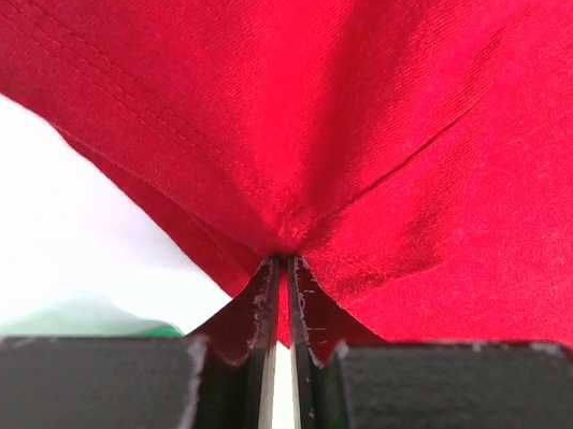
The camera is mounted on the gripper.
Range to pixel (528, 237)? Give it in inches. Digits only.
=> 5.9
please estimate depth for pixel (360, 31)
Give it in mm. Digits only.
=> 96
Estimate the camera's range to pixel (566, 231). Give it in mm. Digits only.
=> 148
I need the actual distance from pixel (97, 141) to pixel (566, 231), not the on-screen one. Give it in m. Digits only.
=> 0.156
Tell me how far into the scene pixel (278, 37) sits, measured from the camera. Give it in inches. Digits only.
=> 3.8
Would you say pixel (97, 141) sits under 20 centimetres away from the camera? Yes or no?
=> yes
